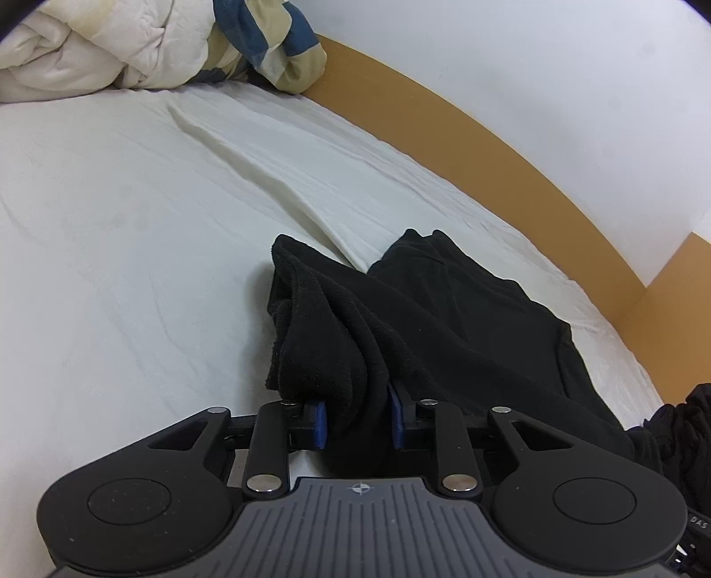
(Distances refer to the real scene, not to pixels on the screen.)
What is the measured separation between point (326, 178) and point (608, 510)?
46.0 centimetres

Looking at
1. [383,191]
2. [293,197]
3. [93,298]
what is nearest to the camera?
[93,298]

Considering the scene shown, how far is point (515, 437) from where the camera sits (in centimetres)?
7.6

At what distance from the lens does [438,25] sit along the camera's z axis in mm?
733

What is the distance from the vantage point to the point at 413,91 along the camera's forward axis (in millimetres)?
837

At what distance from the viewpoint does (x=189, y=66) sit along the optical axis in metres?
0.405

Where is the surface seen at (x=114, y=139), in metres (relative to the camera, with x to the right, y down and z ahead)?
(-0.254, -0.169, 0.239)

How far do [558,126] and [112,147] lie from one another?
1.134 m

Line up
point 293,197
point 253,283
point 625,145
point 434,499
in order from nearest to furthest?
point 434,499 < point 253,283 < point 293,197 < point 625,145

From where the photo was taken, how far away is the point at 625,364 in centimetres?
74.4

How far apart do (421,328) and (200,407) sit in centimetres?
14.5

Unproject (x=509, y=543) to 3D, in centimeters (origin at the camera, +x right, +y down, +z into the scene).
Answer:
(2.5, 4.0, 4.1)

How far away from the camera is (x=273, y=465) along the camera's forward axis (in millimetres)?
66

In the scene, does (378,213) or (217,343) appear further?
(378,213)

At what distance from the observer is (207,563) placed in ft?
0.116

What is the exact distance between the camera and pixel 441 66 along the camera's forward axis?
31.81 inches

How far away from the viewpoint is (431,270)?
12.04 inches

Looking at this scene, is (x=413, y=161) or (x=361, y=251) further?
(x=413, y=161)

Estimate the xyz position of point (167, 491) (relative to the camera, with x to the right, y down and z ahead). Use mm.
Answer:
(-39, 37, 50)

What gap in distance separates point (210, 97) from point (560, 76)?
3.279ft

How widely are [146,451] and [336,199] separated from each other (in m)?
0.373

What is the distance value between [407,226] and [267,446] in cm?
42.1

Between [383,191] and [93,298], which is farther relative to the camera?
[383,191]
